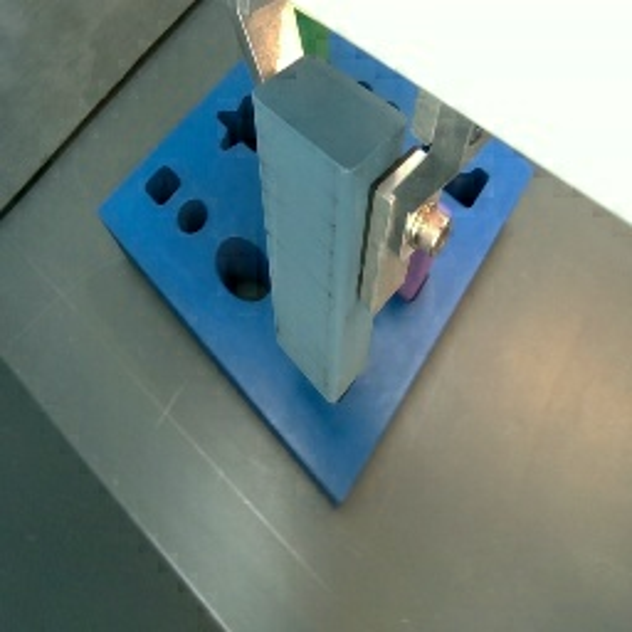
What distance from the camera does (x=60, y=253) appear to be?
328 millimetres

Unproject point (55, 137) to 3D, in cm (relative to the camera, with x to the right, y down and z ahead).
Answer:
(-23.4, -12.6, 35.5)

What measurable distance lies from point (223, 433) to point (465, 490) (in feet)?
0.558

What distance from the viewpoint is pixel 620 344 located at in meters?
0.291

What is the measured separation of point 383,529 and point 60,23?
421 mm

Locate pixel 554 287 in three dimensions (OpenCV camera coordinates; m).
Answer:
(0.196, -0.019, 0.306)

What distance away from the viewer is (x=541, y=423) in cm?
27.4

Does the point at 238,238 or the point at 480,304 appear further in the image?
the point at 480,304

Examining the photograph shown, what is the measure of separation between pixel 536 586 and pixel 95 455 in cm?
30.3

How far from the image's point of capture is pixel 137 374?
0.292m

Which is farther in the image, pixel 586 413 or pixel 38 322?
pixel 38 322

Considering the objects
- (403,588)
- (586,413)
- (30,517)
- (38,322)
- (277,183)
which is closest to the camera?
(277,183)

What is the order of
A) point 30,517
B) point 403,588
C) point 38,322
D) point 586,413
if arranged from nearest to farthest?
1. point 30,517
2. point 403,588
3. point 586,413
4. point 38,322

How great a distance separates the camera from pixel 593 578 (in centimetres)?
24.3

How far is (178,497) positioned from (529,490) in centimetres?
23.9

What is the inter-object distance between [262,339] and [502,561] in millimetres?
188

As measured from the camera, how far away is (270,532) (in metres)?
0.255

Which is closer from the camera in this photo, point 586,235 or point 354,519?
point 354,519

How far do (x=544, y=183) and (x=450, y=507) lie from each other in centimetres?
23.0

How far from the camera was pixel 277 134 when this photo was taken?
122 mm

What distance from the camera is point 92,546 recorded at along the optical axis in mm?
217

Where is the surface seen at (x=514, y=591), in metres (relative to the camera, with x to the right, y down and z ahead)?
(0.130, 0.129, 0.242)

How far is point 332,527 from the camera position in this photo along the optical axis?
0.255 metres
